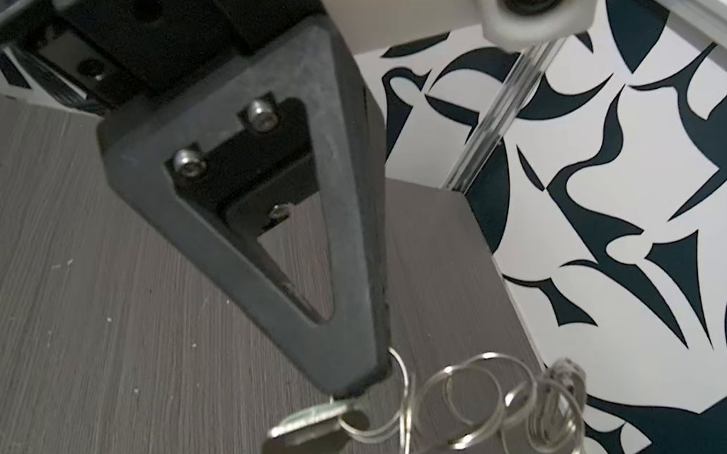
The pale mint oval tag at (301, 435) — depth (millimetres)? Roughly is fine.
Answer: 108 mm.
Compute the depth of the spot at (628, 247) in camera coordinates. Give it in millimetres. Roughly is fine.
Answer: 551 mm.
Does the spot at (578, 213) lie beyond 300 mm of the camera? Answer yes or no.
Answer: Yes.
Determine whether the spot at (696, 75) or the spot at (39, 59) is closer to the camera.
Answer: The spot at (39, 59).
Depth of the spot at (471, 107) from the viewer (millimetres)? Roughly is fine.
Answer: 770 mm.
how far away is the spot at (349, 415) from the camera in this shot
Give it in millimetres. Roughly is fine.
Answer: 110 mm.
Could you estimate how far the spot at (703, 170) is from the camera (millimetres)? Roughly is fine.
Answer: 478 mm.
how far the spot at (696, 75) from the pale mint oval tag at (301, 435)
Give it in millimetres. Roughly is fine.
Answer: 583 mm.
